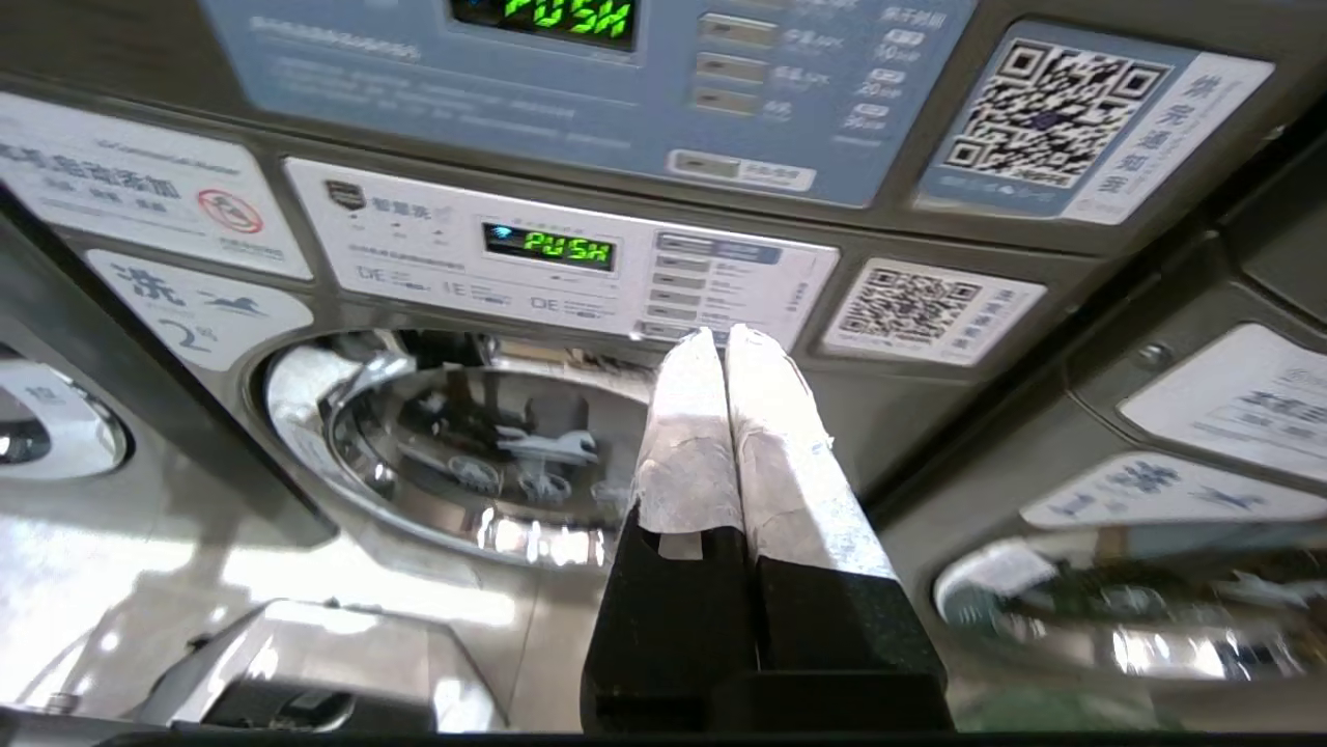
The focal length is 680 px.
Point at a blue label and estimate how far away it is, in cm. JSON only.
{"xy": [775, 89], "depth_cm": 26.2}
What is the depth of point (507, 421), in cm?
59.7
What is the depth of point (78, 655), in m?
1.103
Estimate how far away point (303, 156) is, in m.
0.321
